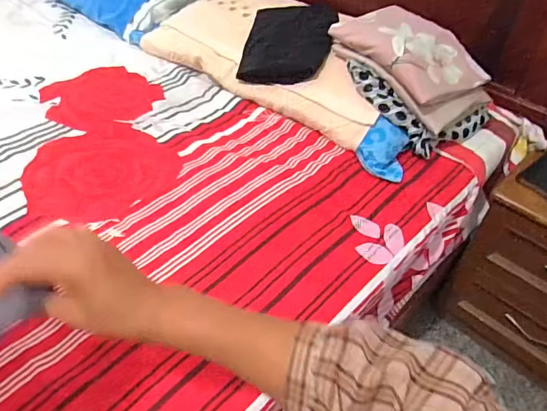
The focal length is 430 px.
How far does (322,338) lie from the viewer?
34.2cm

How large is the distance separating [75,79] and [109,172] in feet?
1.169

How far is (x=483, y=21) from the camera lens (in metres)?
0.918

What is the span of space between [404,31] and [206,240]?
0.553 metres

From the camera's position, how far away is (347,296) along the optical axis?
631mm

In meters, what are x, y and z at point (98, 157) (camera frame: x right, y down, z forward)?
(-0.325, -0.090, 0.798)

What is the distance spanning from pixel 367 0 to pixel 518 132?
0.519 meters

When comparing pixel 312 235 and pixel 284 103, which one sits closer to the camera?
pixel 312 235

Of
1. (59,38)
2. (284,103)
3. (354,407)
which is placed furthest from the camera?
(59,38)

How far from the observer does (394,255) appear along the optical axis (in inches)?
26.55

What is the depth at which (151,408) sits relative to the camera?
20.06 inches

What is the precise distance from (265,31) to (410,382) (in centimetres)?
81.0

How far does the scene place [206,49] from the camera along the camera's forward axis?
989 millimetres

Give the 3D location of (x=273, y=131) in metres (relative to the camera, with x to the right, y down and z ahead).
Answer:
(-0.001, -0.150, 0.872)

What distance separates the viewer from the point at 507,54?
88.8 cm

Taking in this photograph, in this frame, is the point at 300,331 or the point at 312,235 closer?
the point at 300,331

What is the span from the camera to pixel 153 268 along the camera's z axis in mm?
636

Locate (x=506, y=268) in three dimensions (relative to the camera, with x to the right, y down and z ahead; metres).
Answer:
(0.487, 0.132, 0.912)

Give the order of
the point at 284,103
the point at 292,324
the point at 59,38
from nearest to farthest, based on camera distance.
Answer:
the point at 292,324
the point at 284,103
the point at 59,38

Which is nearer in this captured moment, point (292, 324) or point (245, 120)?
point (292, 324)

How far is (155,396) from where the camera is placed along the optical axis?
517 mm

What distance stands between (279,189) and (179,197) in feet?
0.572

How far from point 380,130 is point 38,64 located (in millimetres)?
816
